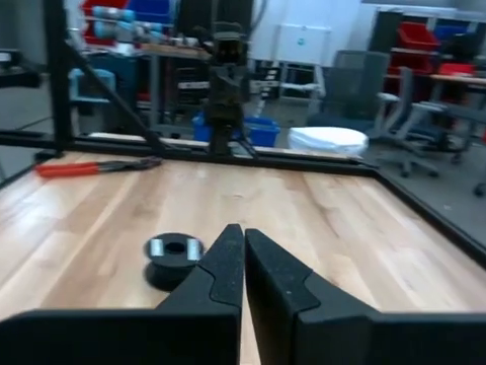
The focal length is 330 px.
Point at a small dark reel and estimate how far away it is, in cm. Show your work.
Pixel: (174, 249)
Opposite edges: (148, 281), (186, 235)
Size in the image = √((186 − 148)² + (281 − 235)²) = 60 px
Physical size ≈ 6.5 cm
Distance = focal length × physical size / size in the image = 330 × 6.5 / 60 = 35.8 cm
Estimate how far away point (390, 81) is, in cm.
372.0
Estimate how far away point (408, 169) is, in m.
3.267
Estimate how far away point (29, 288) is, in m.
0.332
